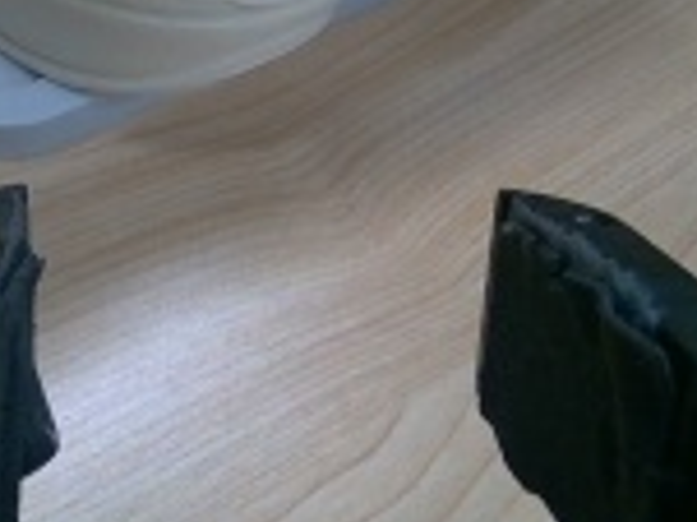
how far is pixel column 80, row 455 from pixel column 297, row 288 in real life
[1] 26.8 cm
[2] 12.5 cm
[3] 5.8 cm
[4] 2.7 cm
[3]
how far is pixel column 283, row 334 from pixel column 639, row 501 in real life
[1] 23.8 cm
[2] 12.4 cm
[2]
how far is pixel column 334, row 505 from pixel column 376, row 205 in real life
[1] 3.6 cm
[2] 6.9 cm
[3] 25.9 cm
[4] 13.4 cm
[2]
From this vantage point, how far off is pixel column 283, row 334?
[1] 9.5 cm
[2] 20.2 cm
[2]
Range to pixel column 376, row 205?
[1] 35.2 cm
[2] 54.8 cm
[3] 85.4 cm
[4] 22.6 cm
[4]
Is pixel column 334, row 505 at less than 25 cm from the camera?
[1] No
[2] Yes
[2]
